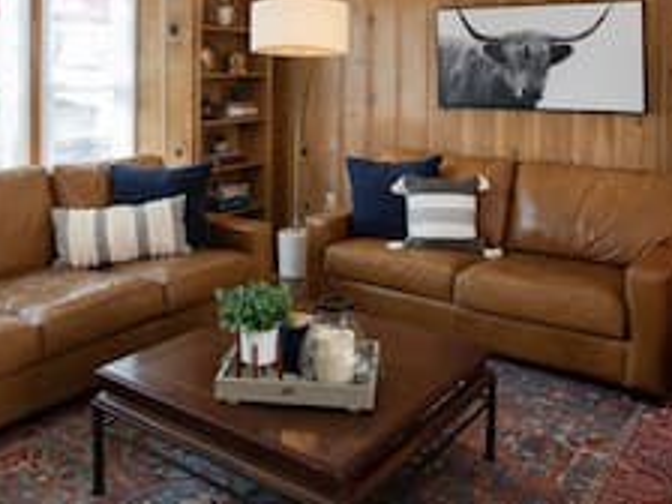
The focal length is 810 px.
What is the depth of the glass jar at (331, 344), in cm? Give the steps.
Edge pixels: (331, 294), (331, 383)
Actual span ≈ 24.5 cm
Span in the image = 383 − 294 = 89 px
Depth = focal length × actual span ÷ span in the image = 810 × 24.5 ÷ 89 = 223.0 cm
